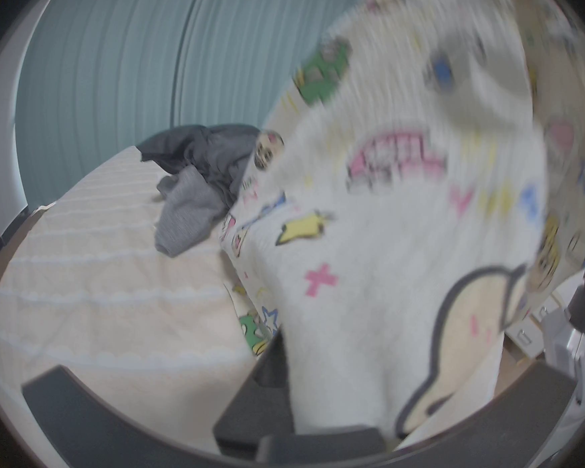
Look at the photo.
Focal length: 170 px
Say the depth of pixel [221, 154]. (Unit: inches) No need to be exact.
=> 9 inches.
Find the distance between pixel [203, 376] and the camera. (Unit: inches) No need to be exact.
=> 5 inches.
Looking at this photo, what's the depth of pixel [242, 142] (inches)? No need to be exact.
=> 10 inches.
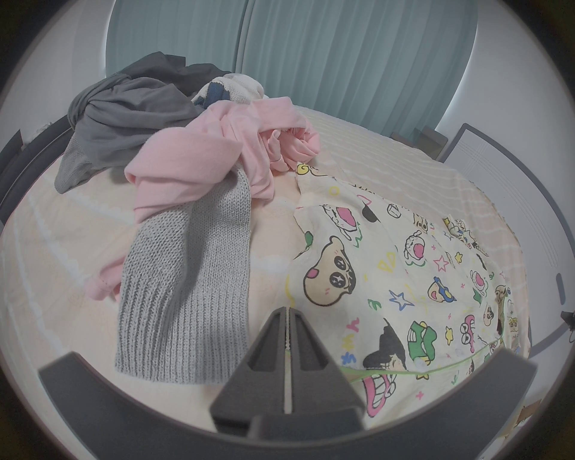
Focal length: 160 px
Say the depth of pixel [407, 221]. (Unit: inches) No need to be exact.
=> 8 inches.
Find the distance between pixel [147, 203] and the camera. (Unit: inches) No need to be exact.
=> 3 inches.
Looking at this photo, what's the depth of pixel [208, 268] (inches)? No need to be exact.
=> 4 inches.
